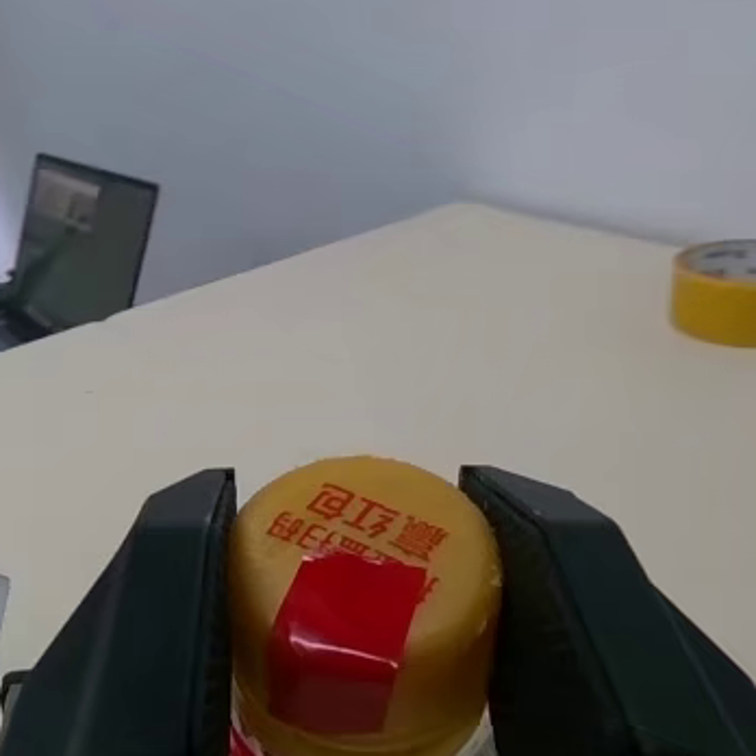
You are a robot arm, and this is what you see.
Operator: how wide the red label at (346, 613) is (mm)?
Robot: 11 mm
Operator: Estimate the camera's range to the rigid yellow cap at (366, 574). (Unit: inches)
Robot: 3.1 in
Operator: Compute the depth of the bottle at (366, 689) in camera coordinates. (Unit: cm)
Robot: 7.5 cm
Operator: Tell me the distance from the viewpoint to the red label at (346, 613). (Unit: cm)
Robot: 7.6 cm
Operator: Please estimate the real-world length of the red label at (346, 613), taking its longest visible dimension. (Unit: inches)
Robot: 0.7 in
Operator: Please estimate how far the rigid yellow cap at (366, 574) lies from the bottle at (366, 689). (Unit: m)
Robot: 0.010 m
